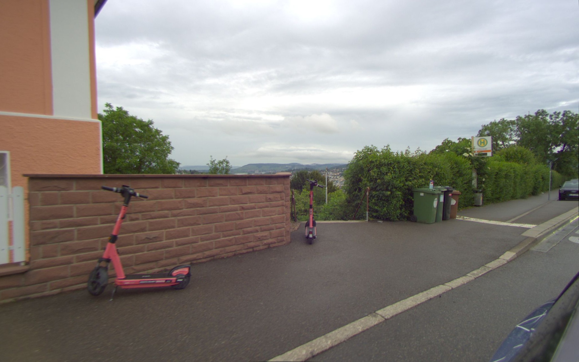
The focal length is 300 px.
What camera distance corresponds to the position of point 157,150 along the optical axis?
2552 centimetres

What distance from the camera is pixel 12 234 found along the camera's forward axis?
3.23 metres

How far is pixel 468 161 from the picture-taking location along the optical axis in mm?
12881

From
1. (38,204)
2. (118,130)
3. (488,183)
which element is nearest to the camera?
(38,204)

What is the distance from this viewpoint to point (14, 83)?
15.3 feet

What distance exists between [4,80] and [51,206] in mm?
2643

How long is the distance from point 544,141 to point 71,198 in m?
67.7

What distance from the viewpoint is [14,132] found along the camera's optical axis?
15.2ft

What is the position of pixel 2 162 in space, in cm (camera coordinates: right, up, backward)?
(-455, 23, -481)

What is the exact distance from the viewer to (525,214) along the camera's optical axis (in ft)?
38.1

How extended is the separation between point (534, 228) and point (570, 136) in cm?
5685

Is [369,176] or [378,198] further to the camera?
[369,176]

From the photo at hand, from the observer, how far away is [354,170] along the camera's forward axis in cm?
1066

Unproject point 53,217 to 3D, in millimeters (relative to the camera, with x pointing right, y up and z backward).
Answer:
(-2656, -436, -3424)

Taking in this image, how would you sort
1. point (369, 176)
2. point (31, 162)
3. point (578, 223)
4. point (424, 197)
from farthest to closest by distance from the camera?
point (578, 223)
point (369, 176)
point (424, 197)
point (31, 162)

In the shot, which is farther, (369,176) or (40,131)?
(369,176)

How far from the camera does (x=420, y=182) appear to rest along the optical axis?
906cm

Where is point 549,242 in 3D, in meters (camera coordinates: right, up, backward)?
(6.29, -1.48, -7.14)

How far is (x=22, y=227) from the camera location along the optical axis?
3300mm

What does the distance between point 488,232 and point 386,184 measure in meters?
2.69

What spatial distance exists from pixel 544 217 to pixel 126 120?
26.4 m

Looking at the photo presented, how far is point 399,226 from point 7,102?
330 inches

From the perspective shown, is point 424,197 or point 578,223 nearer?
point 424,197
